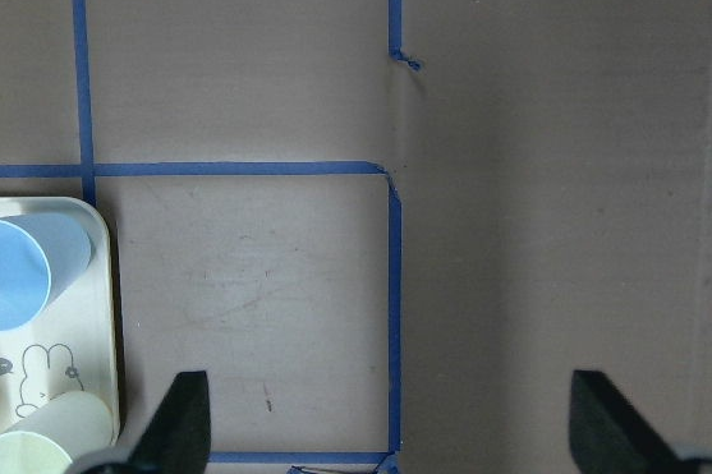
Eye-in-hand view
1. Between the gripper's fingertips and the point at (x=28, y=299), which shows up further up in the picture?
the point at (x=28, y=299)
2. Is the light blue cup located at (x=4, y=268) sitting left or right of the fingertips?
left
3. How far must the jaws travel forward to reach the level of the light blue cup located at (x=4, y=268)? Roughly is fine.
0.27 m
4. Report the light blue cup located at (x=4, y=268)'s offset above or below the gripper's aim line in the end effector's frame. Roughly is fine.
0.05 m down
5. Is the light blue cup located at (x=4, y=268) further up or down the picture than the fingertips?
up
